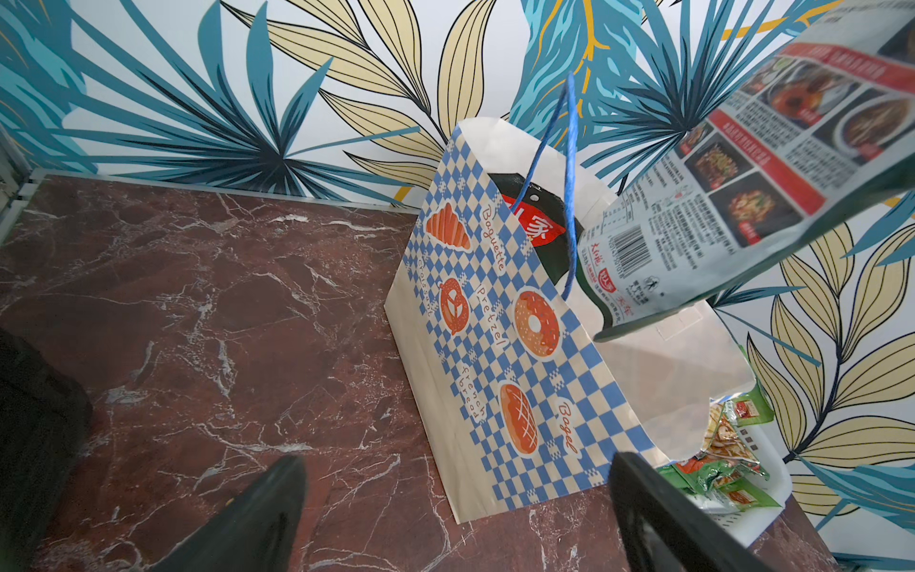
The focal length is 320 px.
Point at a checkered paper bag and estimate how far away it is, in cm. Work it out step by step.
Position in the image: (529, 415)
Endpoints: (441, 161), (564, 494)
Size in the image = sqrt((564 - 441)^2 + (494 - 161)^2) = 355 px
True size: about 28.2 cm
Depth = focal length * true size / size in the image = 320 * 28.2 / 355 = 25.4 cm
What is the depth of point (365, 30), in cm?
41.1
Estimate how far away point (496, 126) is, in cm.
33.2
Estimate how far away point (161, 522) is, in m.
0.281
